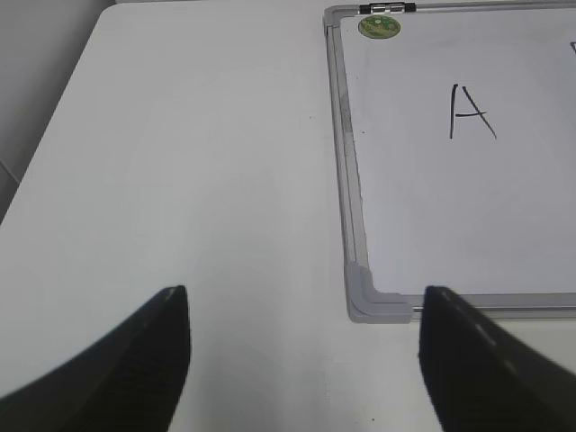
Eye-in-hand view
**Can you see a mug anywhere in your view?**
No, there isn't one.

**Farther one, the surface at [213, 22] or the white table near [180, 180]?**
The surface at [213, 22].

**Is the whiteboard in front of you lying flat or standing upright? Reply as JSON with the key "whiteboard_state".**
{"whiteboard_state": "lying flat"}

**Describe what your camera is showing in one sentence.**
A grey-framed whiteboard with a black letter A written on it and a green oval near its top corner lies on a plain white surface.

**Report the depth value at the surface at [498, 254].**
38.5 cm.

